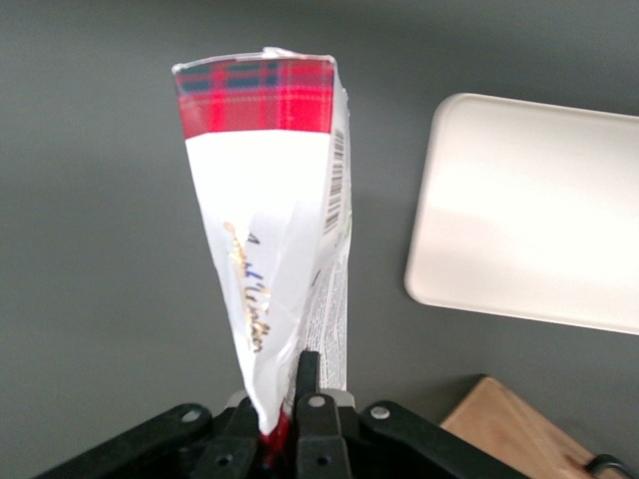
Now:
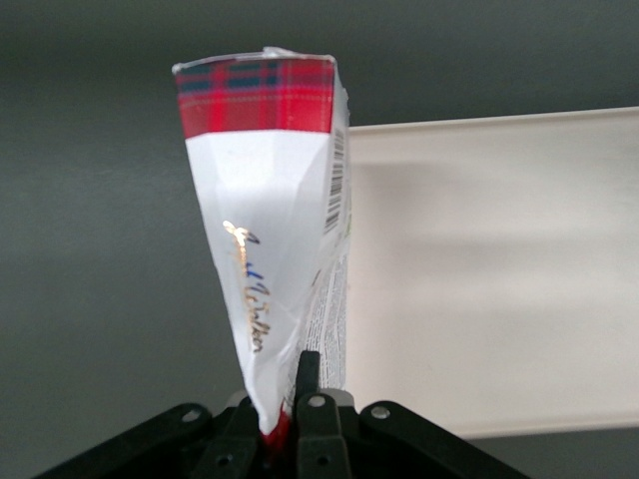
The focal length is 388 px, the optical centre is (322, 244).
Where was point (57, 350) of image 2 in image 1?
hidden
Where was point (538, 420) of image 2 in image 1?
[569, 319]
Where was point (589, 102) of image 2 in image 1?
out of view
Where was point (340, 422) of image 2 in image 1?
on the gripper
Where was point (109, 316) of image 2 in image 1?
hidden
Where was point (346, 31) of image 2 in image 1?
[521, 34]
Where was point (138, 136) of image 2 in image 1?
[364, 74]
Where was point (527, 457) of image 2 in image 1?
[555, 342]
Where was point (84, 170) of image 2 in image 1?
hidden
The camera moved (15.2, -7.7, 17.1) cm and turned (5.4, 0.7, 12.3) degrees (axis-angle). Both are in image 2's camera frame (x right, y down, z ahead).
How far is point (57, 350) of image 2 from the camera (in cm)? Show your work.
Same point in image 1: hidden, so can't triangulate
Estimated depth ~ 33.0 cm
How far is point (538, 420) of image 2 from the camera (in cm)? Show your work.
Same point in image 1: (569, 319)
Lens distortion: small
Without the rotation = (569, 319) rotated by (-5.4, -0.7, -12.3) degrees = (581, 302)
Parallax in y = 302 - 420 = -118 px
Pixels from centre = 302 - 244 = 58 px
Depth = (focal length * move down - pixels from centre * move ahead) / parallax = (388 * (-7.7) - 58 * 17.1) / (-118) = (-2987.6 - 991.8) / (-118) = -3979.4 / (-118) = 33.7 cm
